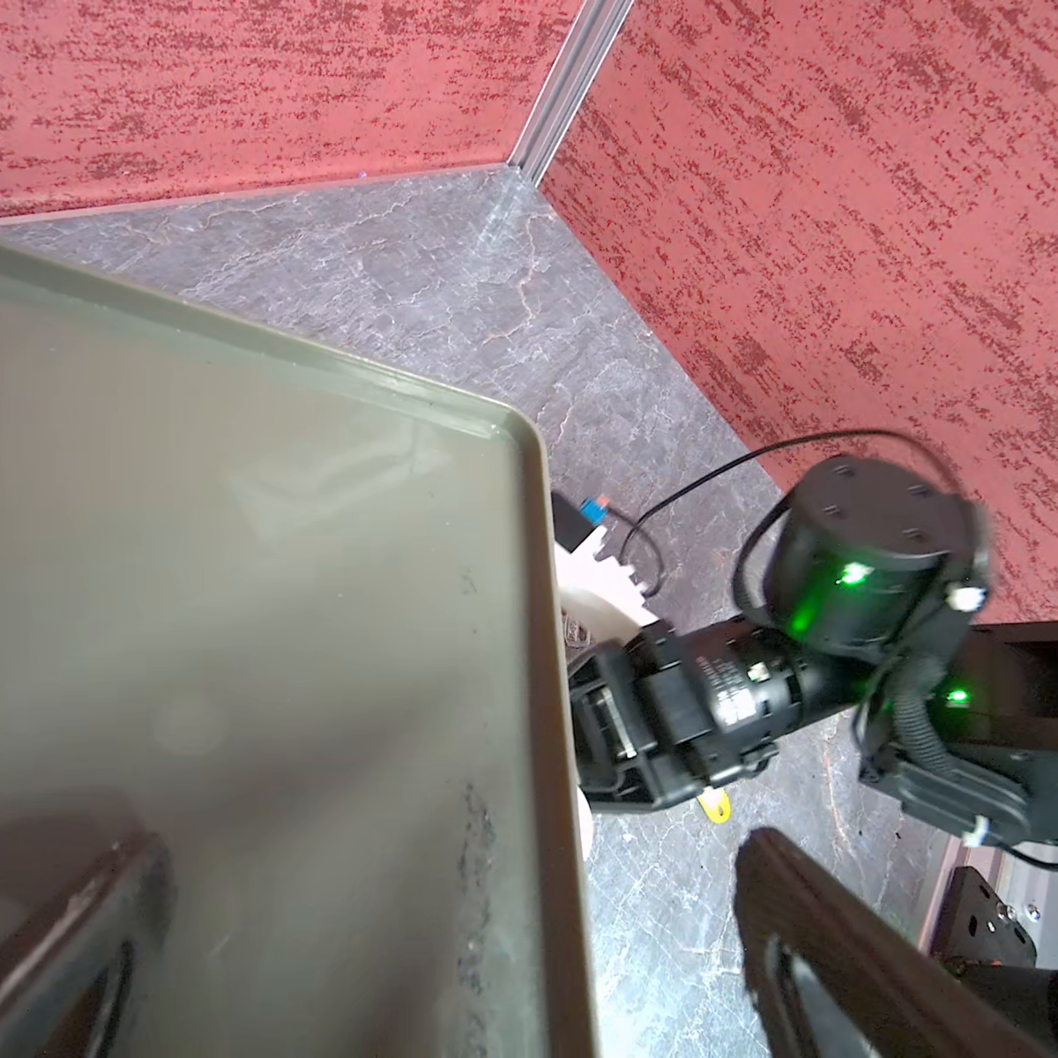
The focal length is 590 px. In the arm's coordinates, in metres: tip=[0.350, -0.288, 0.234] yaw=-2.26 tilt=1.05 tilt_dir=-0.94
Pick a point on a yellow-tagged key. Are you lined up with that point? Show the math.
Yellow-tagged key: pixel (723, 809)
Spot straight below the gripper: (402, 866)
Error right in the image ≈ 0.297 m
Error up in the image ≈ 0.041 m
Image right, in the arm's axes = (cos(yaw), sin(yaw)) = (cos(-2.26), sin(-2.26)) = (-0.636, -0.772)
Image up, in the arm's axes = (-sin(yaw), cos(yaw)) = (0.772, -0.636)
Move = error right × image right + error up × image up = 0.297 × (-0.636, -0.772) + 0.041 × (0.772, -0.636) = (-0.157, -0.255) m
Target = tip + move = (0.350, -0.288) + (-0.157, -0.255) = (0.193, -0.543) m
Distance to move = √((-0.157)² + (-0.255)²) = 0.299 m
Lined up (within 0.02 m)? 0.299 ≥ 0.02, so no
